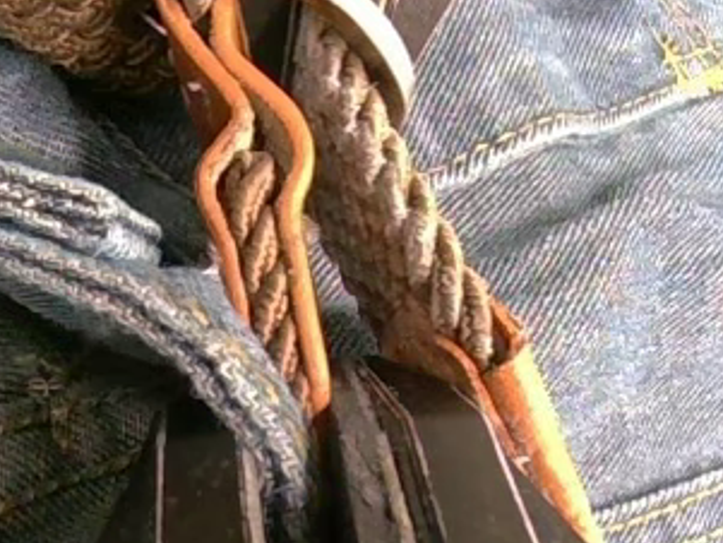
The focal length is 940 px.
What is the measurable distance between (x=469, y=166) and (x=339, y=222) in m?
0.039

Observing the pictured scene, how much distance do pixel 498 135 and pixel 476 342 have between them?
5.3 cm

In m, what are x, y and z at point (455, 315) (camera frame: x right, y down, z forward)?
(0.009, 0.004, 0.092)

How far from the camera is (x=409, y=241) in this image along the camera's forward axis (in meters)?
0.094

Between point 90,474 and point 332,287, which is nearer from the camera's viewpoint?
point 90,474

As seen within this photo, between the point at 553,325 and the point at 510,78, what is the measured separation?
1.63 inches

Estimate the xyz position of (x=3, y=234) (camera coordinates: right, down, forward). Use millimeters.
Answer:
(-31, -3, 79)

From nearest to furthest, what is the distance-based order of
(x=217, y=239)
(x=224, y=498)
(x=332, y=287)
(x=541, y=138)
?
(x=224, y=498), (x=217, y=239), (x=332, y=287), (x=541, y=138)

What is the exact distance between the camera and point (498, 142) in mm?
138

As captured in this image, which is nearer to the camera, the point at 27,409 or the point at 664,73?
the point at 27,409

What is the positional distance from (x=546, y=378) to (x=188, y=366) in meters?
0.059

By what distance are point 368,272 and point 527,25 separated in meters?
0.073

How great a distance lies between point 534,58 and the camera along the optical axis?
152mm

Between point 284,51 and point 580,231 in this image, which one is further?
point 580,231

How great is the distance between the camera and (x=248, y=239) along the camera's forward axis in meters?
0.089

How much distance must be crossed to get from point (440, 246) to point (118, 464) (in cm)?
3.9

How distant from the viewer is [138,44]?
105 mm

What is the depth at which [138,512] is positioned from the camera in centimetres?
6.6

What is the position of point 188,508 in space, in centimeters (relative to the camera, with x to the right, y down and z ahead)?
(-1.2, 1.7, 6.6)

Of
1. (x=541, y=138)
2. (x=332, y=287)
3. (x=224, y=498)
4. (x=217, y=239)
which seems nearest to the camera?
(x=224, y=498)

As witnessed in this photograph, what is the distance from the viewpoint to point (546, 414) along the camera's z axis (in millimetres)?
90

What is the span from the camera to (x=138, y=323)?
3.07 inches

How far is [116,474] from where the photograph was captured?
3.66 inches
